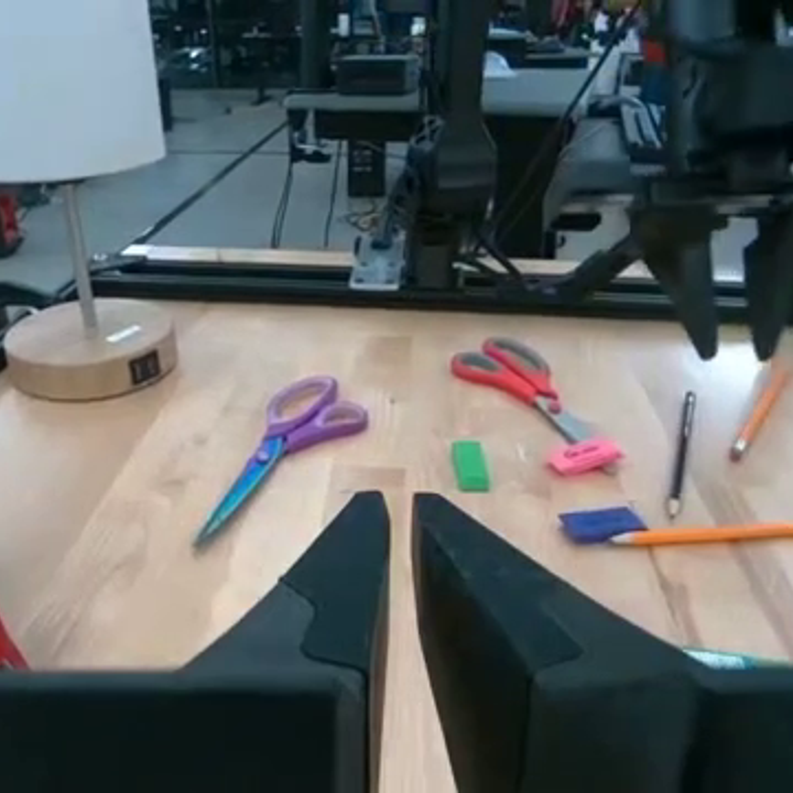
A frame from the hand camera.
Suppose a light puff of air blows the blue eraser at pixel (591, 525) slightly toward the camera's left. Do the blue eraser at pixel (591, 525) and the green eraser at pixel (470, 461) end up closer together or further apart?
(A) further apart
(B) closer together
B
With the camera looking straight north, which compass direction, east or west, leads from the green eraser at pixel (470, 461) toward the blue eraser at pixel (591, 525)?
(A) west
(B) east
B
Tap the purple-teal scissors on its left side, camera view. Does the purple-teal scissors end up closer or farther, relative to the pink eraser at pixel (587, 454)?
(A) closer
(B) farther
A
Would light from a torch held at the pink eraser at pixel (587, 454) have to travel right or left across the picture to reach the purple-teal scissors?
(A) right
(B) left
B
